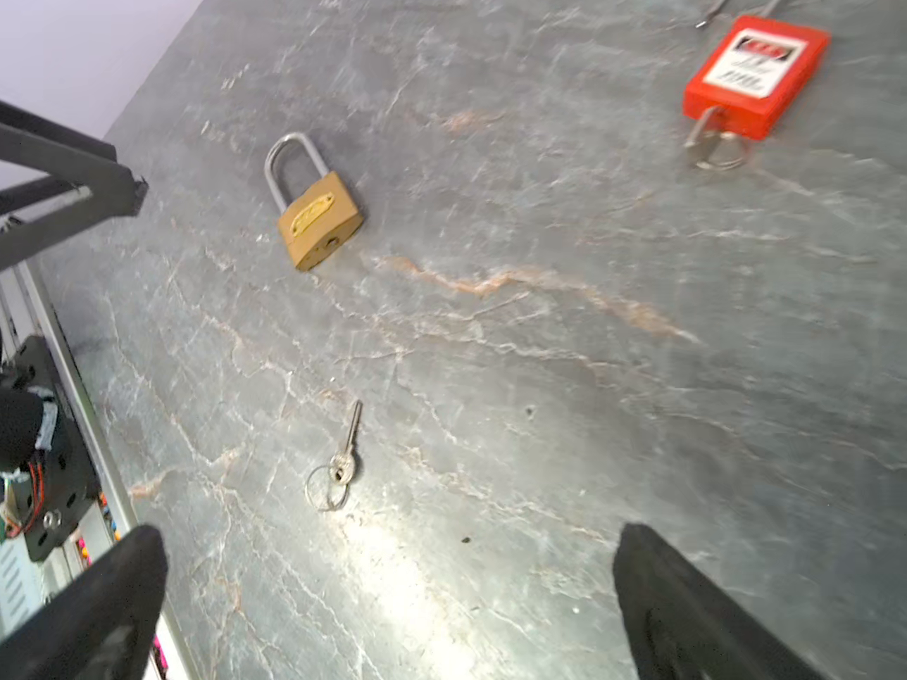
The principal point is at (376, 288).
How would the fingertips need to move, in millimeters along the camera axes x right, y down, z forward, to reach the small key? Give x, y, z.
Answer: (-26, 46, 175)
